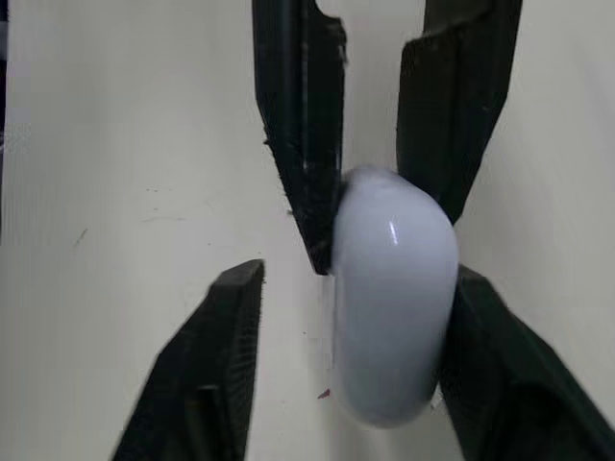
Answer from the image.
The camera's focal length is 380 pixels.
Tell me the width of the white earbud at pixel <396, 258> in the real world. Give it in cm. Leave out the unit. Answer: 2.1
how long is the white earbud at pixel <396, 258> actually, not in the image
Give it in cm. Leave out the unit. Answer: 5.2
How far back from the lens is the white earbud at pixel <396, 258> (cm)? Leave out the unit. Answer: 6.3
